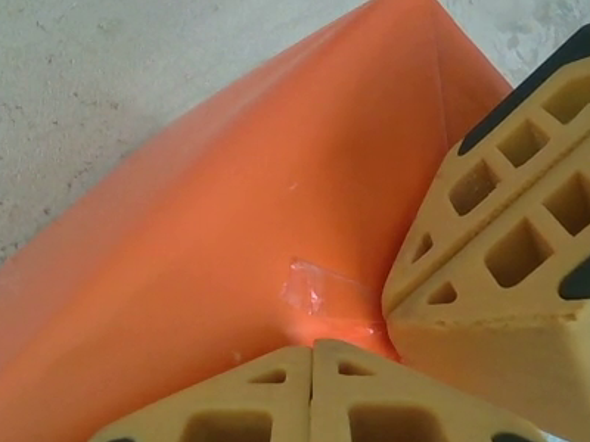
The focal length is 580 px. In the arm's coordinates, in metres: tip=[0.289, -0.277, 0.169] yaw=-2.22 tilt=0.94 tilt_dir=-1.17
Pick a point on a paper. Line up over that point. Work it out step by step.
Paper: pixel (195, 236)
Going straight down, the gripper lands at: (78, 354)
Gap right in the image: about -0.021 m, after correcting for the viewing angle (in raw pixels, the point is right of the landing spot)
Gap up in the image: about 0.019 m
Image right, in the arm's axes = (cos(yaw), sin(yaw)) = (cos(-2.22), sin(-2.22)) = (-0.605, -0.797)
Image up, in the arm's axes = (-sin(yaw), cos(yaw)) = (0.797, -0.605)
Move = gap right * image right + gap up * image up = -0.021 * (-0.605, -0.797) + 0.019 * (0.797, -0.605) = (0.028, 0.005) m
New position = tip + move = (0.289, -0.277) + (0.028, 0.005) = (0.317, -0.272) m
Distance to move = sqrt(0.028^2 + 0.005^2) = 0.028 m
Lined up before the move (within 0.02 m)? 0.028 >= 0.02, so no
